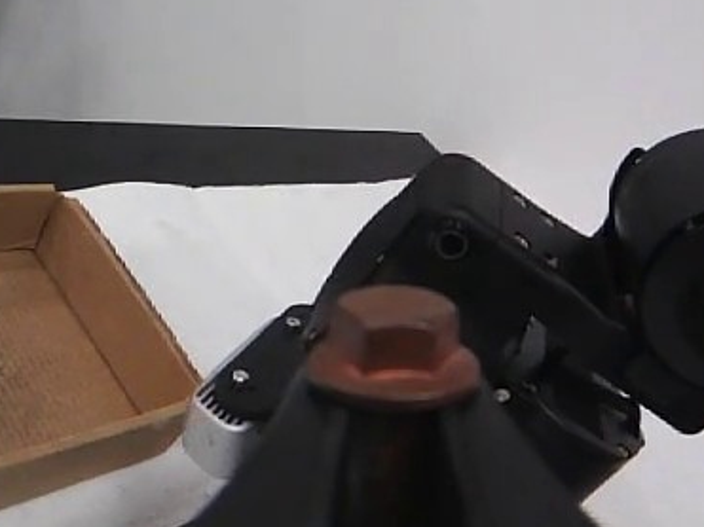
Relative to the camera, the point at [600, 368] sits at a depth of 29.2 cm.
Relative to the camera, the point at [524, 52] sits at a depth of 88.0 cm.
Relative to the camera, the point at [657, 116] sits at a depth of 81.2 cm.
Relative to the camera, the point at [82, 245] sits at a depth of 50.9 cm.
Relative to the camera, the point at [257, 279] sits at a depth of 62.3 cm.
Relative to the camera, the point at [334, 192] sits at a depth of 77.3 cm.
